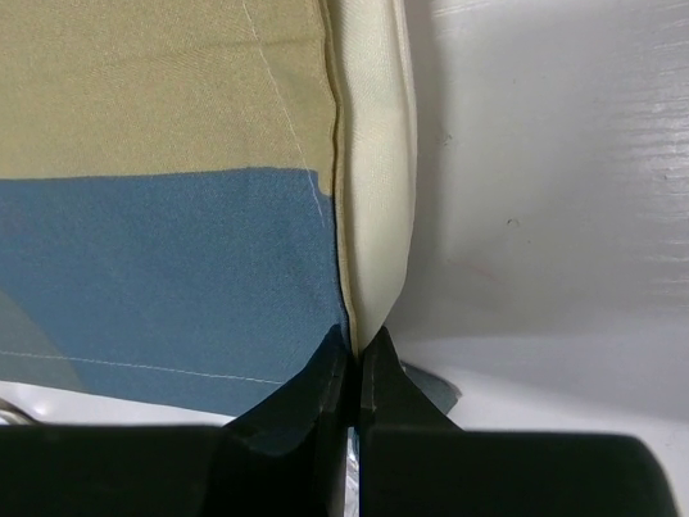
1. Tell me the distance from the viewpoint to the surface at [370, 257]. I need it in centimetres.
12.2
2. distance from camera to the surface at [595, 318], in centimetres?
11.3
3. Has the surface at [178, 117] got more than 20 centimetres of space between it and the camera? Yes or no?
No.
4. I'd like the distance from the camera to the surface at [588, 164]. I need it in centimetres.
9.1
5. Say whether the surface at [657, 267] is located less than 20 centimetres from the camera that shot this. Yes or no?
Yes.
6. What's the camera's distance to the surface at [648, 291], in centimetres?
10.4
